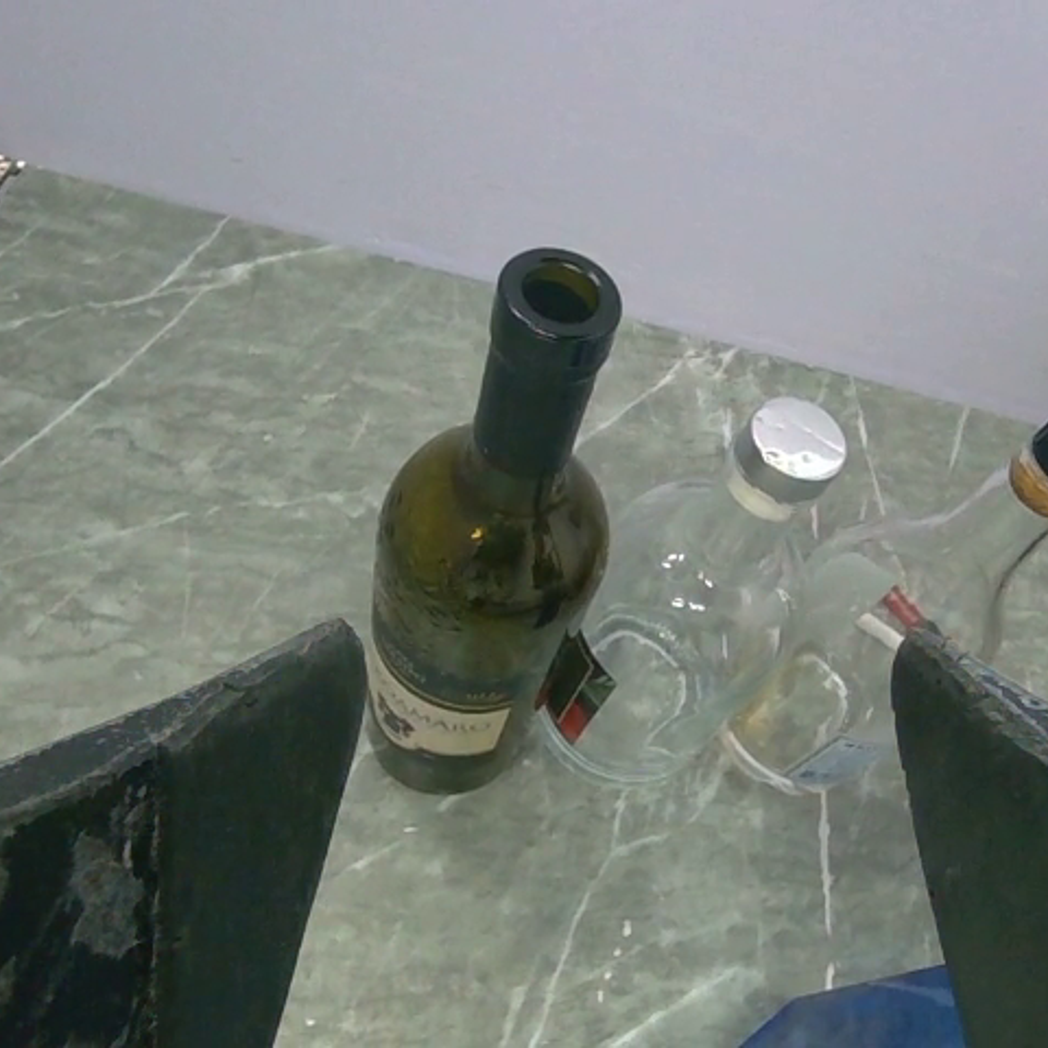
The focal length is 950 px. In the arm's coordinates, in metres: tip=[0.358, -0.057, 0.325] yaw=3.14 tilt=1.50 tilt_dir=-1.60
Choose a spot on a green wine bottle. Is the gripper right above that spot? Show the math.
Green wine bottle: pixel (494, 514)
Spot straight below the gripper: (423, 972)
Gap right in the image ≈ -0.013 m (measured parallel to the ground, though from here the point appears right of the landing spot)
Gap up in the image ≈ 0.090 m
Image right, in the arm's axes = (cos(yaw), sin(yaw)) = (cos(3.14), sin(3.14)) = (-1.000, 0.002)
Image up, in the arm's axes = (-sin(yaw), cos(yaw)) = (-0.002, -1.000)
Move = gap right × image right + gap up × image up = -0.013 × (-1.000, 0.002) + 0.090 × (-0.002, -1.000) = (0.013, -0.090) m
Goal = tip + move = (0.358, -0.057) + (0.013, -0.090) = (0.371, -0.147) m
Distance to move = √(0.013² + (-0.090)²) = 0.091 m
Lined up (within 0.02 m)? 0.091 ≥ 0.02, so no
